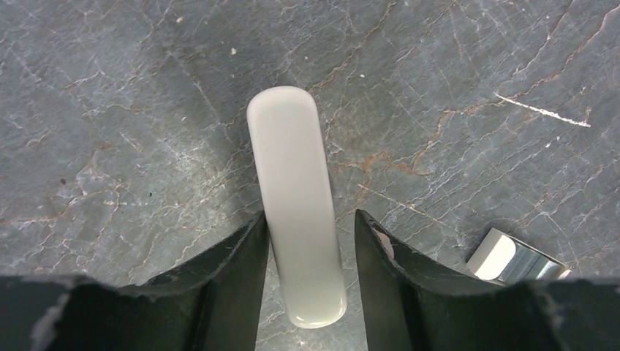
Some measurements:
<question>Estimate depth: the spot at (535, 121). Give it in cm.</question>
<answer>18.0 cm, roughly.</answer>
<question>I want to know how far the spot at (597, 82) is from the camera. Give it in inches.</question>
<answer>Around 7.0 in.</answer>
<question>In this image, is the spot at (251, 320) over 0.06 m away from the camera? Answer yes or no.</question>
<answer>Yes.</answer>
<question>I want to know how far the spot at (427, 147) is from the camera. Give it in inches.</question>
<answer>Approximately 6.9 in.</answer>
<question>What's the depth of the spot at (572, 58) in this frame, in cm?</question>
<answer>I'd say 17.2 cm.</answer>
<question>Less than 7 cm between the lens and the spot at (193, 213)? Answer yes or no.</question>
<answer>No.</answer>
